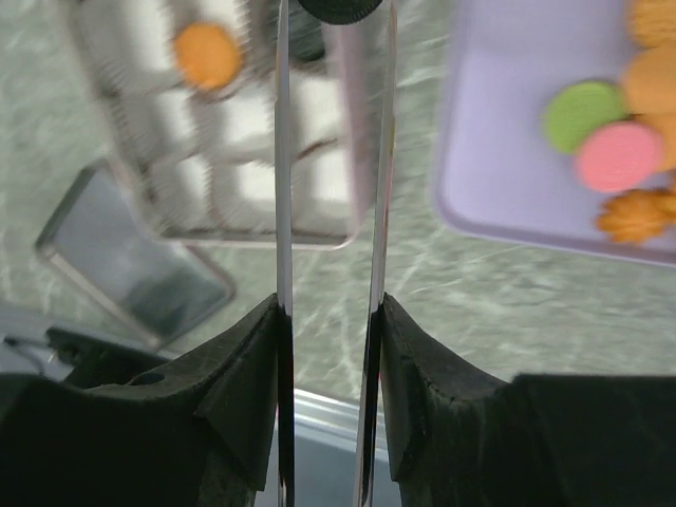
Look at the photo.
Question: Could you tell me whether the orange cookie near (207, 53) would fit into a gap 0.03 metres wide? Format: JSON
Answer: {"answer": false}

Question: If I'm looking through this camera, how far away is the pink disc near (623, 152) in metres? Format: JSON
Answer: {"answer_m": 0.246}

